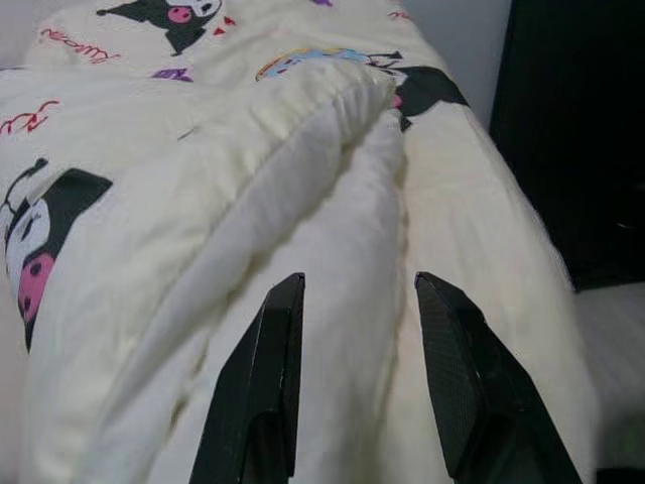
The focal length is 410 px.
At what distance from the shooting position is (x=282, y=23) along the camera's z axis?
26.80 inches

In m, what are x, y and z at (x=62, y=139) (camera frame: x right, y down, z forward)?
(-0.207, -0.079, 0.326)

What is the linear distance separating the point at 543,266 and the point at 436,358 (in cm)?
19.2

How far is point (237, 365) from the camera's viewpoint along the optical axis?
78mm

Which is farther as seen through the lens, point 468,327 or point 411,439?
point 411,439

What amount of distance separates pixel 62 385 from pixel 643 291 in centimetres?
106.1

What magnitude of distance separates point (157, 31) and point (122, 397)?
68.8 centimetres

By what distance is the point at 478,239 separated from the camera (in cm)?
27.3

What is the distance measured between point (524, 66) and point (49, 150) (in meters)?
0.895

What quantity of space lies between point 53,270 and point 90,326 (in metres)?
0.049

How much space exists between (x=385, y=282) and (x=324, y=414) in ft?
0.263

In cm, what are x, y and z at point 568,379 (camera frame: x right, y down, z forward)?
(13.2, 7.5, 21.6)

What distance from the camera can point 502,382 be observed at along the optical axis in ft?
0.240

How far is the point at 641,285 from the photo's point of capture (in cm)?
87.1

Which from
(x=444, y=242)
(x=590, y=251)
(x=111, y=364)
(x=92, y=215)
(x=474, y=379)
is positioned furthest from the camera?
(x=590, y=251)

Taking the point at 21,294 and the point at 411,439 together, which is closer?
the point at 411,439

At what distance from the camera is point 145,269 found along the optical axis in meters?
0.175

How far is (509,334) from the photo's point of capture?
0.225 meters

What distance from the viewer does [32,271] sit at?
0.236 meters

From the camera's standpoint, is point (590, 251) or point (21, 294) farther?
point (590, 251)

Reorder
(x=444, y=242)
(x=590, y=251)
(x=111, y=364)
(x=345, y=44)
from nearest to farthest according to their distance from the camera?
(x=111, y=364) < (x=444, y=242) < (x=345, y=44) < (x=590, y=251)

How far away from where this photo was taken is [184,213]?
0.188m

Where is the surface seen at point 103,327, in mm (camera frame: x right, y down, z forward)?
(-89, 36, 167)
